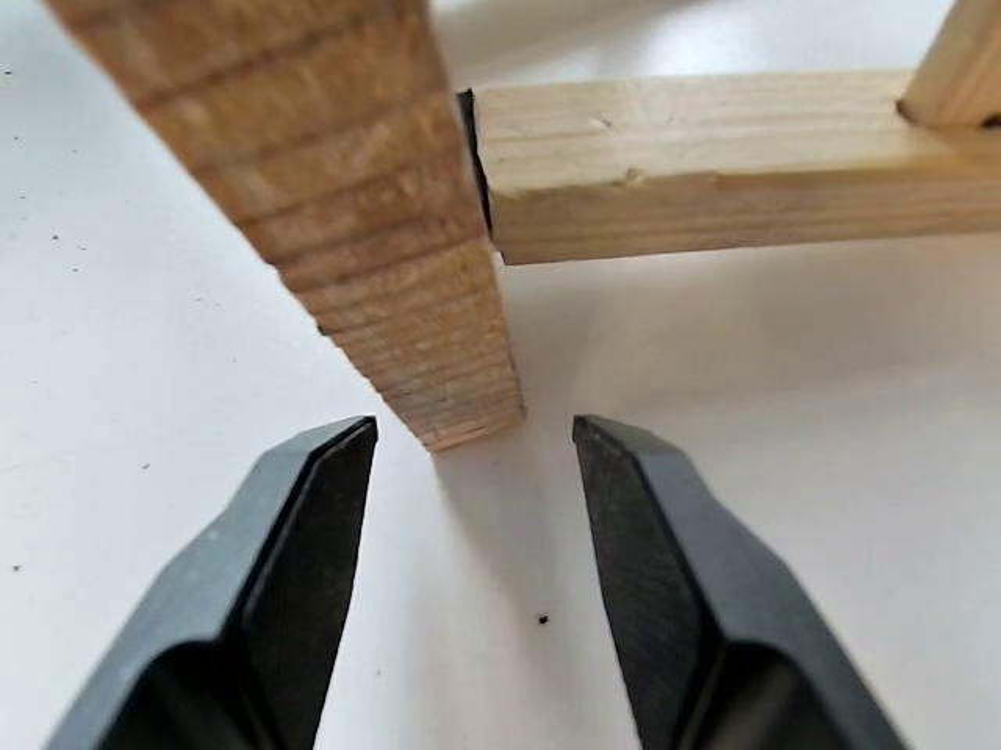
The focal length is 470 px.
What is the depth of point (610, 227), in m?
0.100
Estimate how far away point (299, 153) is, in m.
0.049
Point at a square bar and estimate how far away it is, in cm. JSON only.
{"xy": [704, 164], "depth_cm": 9.4}
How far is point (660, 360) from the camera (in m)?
0.122
